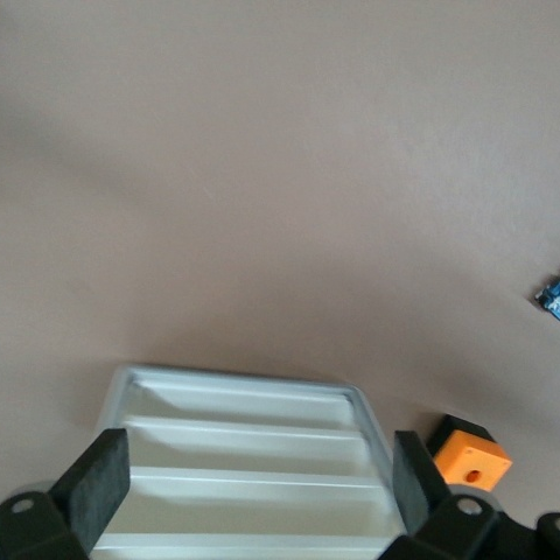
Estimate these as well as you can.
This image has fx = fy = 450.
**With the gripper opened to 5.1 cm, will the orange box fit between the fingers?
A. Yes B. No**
B. No

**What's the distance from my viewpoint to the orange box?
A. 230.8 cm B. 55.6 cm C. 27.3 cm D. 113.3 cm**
B. 55.6 cm

